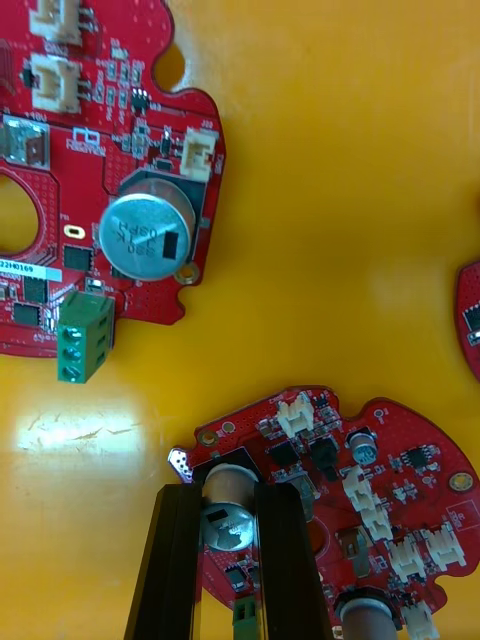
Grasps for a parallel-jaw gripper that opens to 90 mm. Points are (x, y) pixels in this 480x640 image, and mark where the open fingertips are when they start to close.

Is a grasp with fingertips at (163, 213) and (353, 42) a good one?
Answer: No

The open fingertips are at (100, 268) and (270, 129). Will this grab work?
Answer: Yes

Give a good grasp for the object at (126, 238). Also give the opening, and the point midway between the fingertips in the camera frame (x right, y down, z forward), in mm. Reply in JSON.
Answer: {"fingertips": [[107, 115], [235, 273]], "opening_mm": 39, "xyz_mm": [-10, -22, 78]}

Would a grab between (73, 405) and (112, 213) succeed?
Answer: No

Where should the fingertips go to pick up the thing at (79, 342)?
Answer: [[19, 315], [156, 343]]

